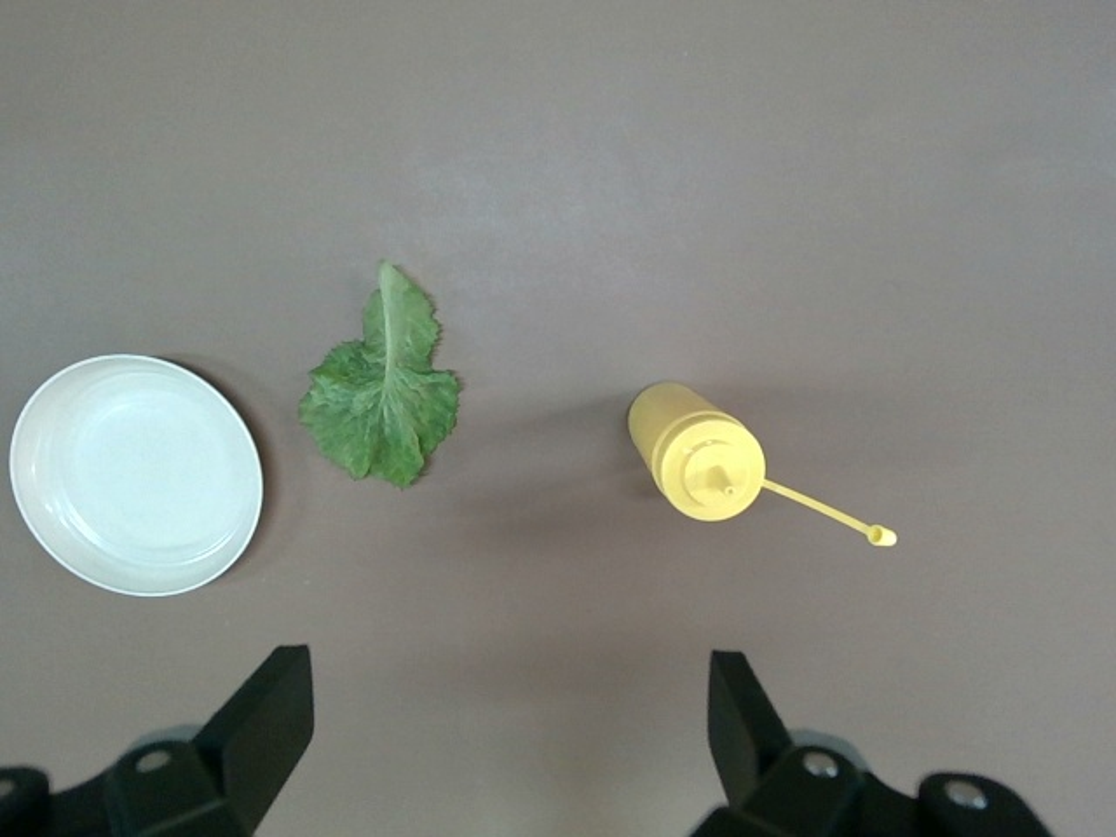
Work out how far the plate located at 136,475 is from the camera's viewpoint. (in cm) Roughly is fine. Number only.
55
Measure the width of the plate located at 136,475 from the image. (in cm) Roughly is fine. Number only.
20
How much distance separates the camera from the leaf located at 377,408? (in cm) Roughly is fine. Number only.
53
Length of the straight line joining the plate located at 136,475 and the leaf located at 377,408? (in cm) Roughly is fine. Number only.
21
